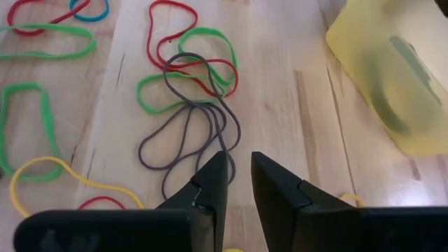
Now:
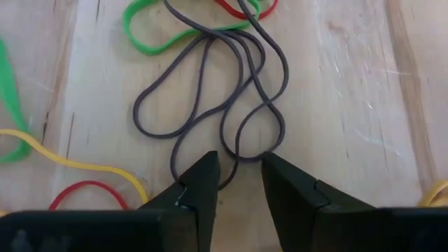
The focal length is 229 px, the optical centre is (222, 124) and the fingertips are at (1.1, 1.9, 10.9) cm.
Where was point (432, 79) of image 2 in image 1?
[322, 145]
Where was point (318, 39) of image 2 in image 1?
[259, 114]
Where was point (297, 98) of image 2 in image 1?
[244, 151]
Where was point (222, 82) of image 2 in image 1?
[198, 136]
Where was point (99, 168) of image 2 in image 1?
[110, 187]
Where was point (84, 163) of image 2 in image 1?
[100, 183]
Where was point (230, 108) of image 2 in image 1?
[203, 153]
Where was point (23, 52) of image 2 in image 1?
[62, 102]
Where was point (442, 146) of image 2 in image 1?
[326, 185]
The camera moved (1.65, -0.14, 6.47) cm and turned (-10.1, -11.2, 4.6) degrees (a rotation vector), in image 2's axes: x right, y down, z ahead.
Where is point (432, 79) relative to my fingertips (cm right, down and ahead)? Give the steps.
Match in image 1: (322, 145)
Lens distortion: small
With the camera's turn undone = (322, 145) rotated by (10.1, 11.2, -4.6) degrees = (381, 93)
Shift in x = 381 − 432 = -51 px
Pixels from centre = 381 − 222 = 159 px
Depth = (focal length × move right − pixels from centre × move ahead) / shift = (229 × 1.65 − 159 × 6.47) / (-51) = (377.85 − 1028.73) / (-51) = -650.88 / (-51) = 12.8 cm
Right of the camera ≈ 11.9 cm
Down from the camera ≈ -2.6 cm
From the fingertips = (right, down, depth) − fingertips = (11.9, -2.6, 12.8) − (1.1, 1.9, 10.9) = (10.8, -4.5, 1.9) cm
If I closed now, would that point be between the fingertips? no
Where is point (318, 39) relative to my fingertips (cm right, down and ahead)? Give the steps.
Match in image 1: (259, 114)
Lens distortion: small
With the camera's turn undone = (259, 114) rotated by (10.1, 11.2, -4.6) degrees = (306, 66)
Shift in y = 66 − 39 = 27 px
Pixels from centre = 66 − 124 = -58 px
Depth = (focal length × move down − pixels from centre × move ahead) / shift = (229 × (-0.14) − (-58) × 6.47) / 27 = (-32.06 − (-375.26)) / 27 = 343.2 / 27 = 12.7 cm
Right of the camera = (x − centre x) × depth / focal length = (318 − 222) × 12.7 / 229 = 5.3 cm
Down from the camera = (y − centre y) × depth / focal length = (39 − 124) × 12.7 / 229 = -4.7 cm
From the fingertips = (right, down, depth) − fingertips = (5.3, -4.7, 12.7) − (1.1, 1.9, 10.9) = (4.2, -6.6, 1.8) cm
If I closed now, would that point be between the fingertips? no
